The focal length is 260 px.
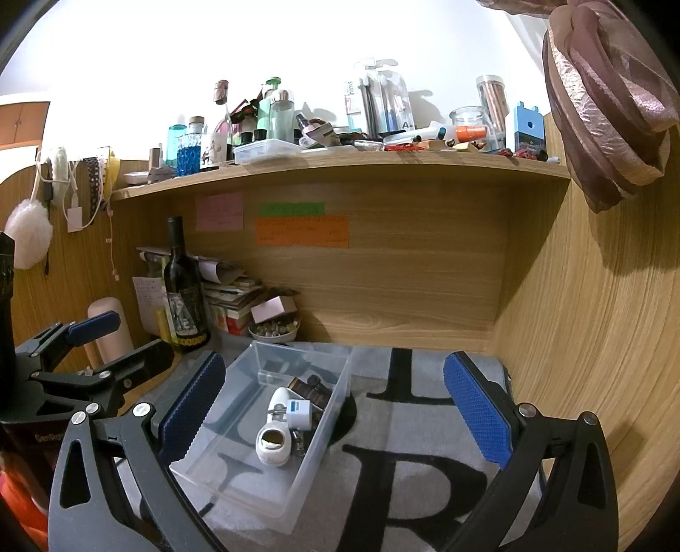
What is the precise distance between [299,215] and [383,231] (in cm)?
17.0

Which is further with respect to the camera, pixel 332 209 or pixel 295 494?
pixel 332 209

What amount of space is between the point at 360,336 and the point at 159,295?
1.474ft

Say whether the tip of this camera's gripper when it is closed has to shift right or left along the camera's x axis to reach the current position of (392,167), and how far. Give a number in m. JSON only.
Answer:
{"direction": "right", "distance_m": 0.065}

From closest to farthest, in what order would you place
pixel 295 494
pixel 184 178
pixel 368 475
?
1. pixel 295 494
2. pixel 368 475
3. pixel 184 178

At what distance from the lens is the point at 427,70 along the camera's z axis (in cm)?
37.3

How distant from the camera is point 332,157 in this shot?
0.262 meters

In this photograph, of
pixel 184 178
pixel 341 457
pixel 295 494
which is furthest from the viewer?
pixel 184 178

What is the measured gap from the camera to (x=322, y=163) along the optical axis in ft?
0.876

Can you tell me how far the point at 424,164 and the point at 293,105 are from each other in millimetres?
262

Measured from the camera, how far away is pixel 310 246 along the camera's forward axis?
0.526 metres

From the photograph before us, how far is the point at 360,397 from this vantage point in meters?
0.379

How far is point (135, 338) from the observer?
468 mm

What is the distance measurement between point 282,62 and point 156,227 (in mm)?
494

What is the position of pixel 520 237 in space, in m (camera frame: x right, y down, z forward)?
(0.310, -0.074, 0.355)

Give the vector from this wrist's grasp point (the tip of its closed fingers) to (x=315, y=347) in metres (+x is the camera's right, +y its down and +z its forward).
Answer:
(-0.039, 0.092, 0.377)

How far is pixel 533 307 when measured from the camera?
305 millimetres

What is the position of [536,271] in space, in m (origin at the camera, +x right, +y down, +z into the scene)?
(0.294, -0.016, 0.300)

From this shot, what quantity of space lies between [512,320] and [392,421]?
0.266 meters

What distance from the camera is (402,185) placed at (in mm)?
445

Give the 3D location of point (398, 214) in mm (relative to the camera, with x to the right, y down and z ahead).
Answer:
(117, -124, 463)

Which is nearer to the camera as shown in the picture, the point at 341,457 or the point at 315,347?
the point at 341,457

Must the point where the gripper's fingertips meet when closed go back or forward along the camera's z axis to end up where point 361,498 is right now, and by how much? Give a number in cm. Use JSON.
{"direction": "forward", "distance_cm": 8.1}

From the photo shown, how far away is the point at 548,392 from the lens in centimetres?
22.5

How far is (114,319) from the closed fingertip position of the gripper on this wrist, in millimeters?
200

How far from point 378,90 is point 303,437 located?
1.771 ft

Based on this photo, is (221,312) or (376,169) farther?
(221,312)
